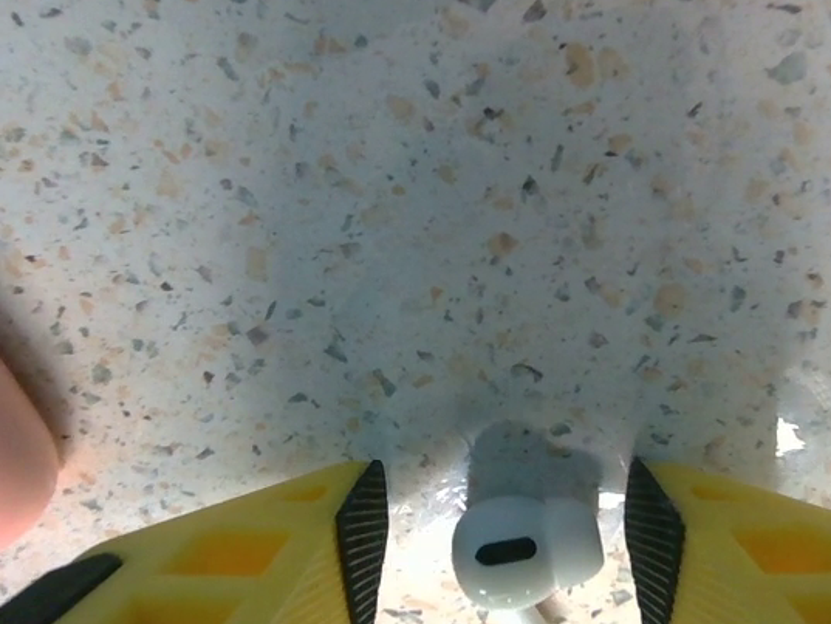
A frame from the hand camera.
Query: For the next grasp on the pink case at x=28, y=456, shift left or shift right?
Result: For the pink case at x=28, y=456, it's left.
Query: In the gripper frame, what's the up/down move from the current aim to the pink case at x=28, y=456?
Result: Move 0.006m up.
